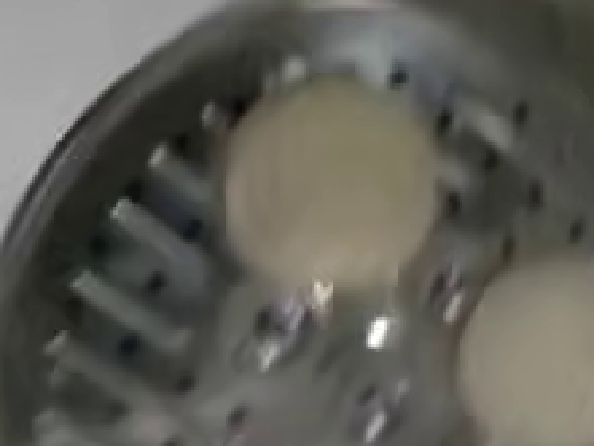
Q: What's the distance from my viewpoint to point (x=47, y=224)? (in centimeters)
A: 28.4 centimeters.
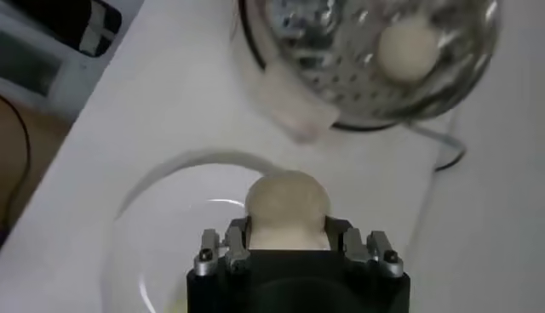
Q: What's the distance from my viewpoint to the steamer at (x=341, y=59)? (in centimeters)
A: 33.9 centimeters.
